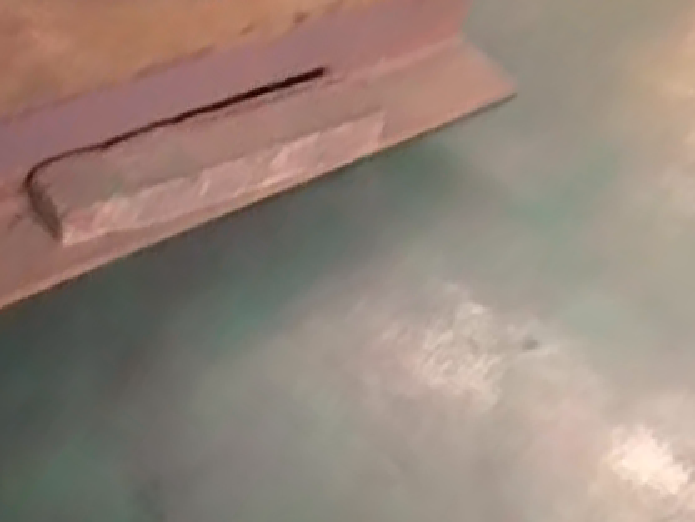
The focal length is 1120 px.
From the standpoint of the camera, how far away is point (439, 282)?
102.0 cm

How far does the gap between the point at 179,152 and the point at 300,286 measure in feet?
0.543

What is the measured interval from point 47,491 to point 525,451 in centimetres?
38.0

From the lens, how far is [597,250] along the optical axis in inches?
42.69

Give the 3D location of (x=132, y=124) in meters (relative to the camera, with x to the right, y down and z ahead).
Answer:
(-0.194, -0.124, 1.001)

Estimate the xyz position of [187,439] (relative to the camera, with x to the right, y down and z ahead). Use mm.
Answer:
(-125, 140, 864)

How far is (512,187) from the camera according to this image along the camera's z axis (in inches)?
44.32

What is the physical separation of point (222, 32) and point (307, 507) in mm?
382

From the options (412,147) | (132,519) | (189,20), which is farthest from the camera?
(412,147)

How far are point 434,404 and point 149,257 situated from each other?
0.921ft

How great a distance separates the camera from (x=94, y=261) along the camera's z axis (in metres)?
0.969

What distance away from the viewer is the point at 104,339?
36.34 inches

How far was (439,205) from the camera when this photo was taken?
3.578ft

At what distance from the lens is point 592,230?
1102 mm

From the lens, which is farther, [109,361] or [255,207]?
[255,207]

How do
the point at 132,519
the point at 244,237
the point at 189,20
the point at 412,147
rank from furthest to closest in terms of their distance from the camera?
the point at 412,147
the point at 244,237
the point at 189,20
the point at 132,519

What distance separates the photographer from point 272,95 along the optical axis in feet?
3.533

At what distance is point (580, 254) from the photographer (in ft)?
3.541

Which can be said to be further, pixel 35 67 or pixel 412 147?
pixel 412 147

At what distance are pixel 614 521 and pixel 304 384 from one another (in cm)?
26.2

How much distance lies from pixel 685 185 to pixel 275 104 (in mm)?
423

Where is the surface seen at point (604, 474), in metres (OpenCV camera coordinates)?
(0.201, 0.169, 0.904)

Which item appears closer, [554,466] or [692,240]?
[554,466]
